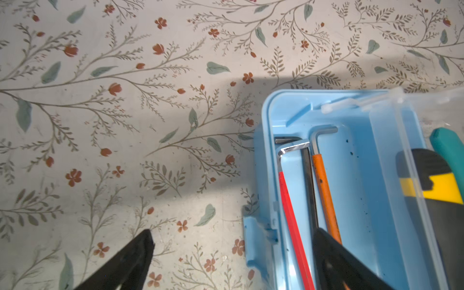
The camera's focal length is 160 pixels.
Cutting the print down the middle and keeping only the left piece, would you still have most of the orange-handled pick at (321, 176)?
no
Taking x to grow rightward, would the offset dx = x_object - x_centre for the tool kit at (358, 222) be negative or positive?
positive
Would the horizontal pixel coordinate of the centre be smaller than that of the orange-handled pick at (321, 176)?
yes
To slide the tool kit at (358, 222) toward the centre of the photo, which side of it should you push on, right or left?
right
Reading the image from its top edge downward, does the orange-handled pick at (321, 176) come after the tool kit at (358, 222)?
no
